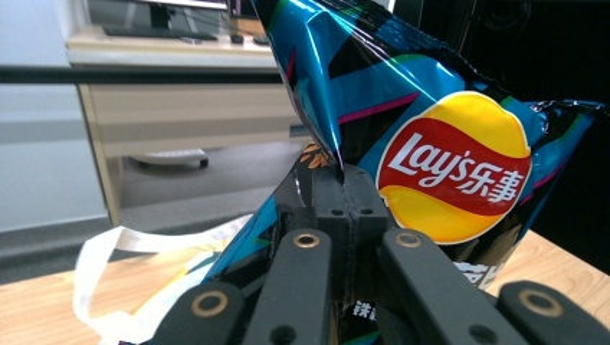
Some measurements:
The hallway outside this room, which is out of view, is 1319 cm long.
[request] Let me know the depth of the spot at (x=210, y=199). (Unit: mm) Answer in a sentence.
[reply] I'd estimate 1533 millimetres.
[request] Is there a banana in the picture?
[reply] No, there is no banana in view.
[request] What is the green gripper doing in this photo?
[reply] The gripper is black, not green, and it is holding a shiny packet.
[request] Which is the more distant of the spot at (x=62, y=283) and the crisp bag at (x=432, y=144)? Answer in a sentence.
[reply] The farther one is the spot at (x=62, y=283).
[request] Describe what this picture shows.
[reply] A black gripper holds a shiny blue and black Lay's bag above a light wooden surface, with a white strap-like item beside it and office furniture behind.
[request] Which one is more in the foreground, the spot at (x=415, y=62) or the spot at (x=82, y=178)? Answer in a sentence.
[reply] The spot at (x=415, y=62) is the nearer one.
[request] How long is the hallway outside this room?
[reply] 1319 cm
